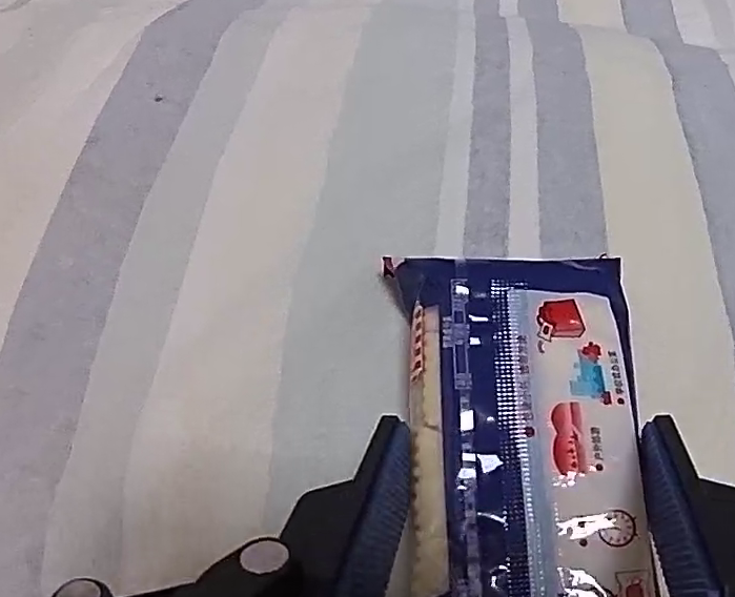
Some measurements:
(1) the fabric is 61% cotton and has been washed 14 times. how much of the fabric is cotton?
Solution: 61% of it
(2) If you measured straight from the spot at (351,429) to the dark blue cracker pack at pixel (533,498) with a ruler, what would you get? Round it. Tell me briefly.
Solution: About 5 centimetres apart.
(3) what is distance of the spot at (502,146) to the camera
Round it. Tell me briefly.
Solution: I'd say 18 centimetres.
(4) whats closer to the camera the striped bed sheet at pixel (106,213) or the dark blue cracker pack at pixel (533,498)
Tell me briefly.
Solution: the dark blue cracker pack
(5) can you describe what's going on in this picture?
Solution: a black gripper has its two jaws on either side of a dark blue and white snack packet with little red and blue pictures printed on it. the packet is over a fabric with soft grey, cream, pale green and yellow stripes. nothing else is really around it.
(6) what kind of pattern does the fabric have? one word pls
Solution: stripes
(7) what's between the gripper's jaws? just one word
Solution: packet
